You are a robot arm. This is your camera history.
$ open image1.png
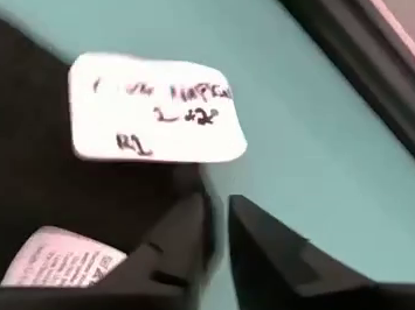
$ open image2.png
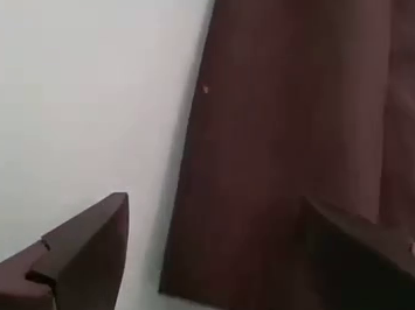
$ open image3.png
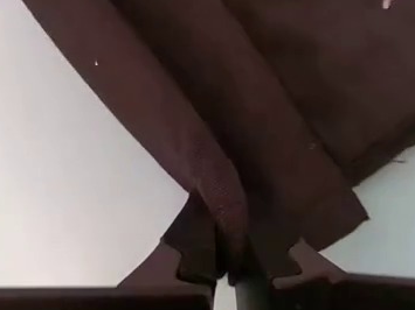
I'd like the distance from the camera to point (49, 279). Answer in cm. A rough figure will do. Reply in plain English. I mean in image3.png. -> I'd estimate 17 centimetres.
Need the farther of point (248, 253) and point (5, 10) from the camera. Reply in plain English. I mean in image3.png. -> It's point (5, 10).
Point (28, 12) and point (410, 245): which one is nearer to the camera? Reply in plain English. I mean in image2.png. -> Closer: point (410, 245)
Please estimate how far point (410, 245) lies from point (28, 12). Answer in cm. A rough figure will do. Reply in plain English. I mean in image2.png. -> Roughly 14 centimetres.
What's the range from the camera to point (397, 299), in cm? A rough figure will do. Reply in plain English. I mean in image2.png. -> Estimated at 7 centimetres.
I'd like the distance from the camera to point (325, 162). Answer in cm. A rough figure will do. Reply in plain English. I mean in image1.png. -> Maybe 15 centimetres.
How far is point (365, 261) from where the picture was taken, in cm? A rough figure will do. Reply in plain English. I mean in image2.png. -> Looks like 8 centimetres.
